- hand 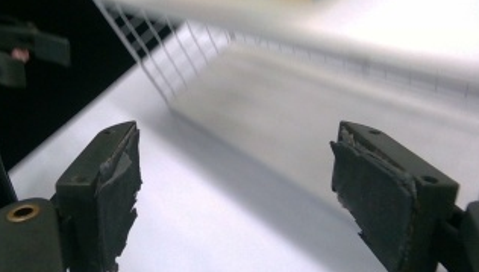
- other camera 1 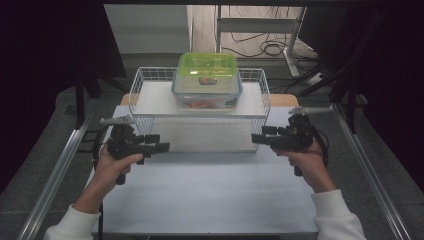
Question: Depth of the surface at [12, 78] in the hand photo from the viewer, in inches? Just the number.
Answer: 9.6

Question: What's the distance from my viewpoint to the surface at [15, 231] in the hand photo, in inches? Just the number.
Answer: 2.4

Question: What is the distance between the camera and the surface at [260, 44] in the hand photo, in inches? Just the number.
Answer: 19.6

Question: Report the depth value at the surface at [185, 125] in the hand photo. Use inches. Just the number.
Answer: 18.3

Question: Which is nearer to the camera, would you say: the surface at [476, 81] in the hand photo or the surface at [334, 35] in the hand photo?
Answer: surface at [476, 81] in the hand photo

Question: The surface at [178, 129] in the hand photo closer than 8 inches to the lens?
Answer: No.

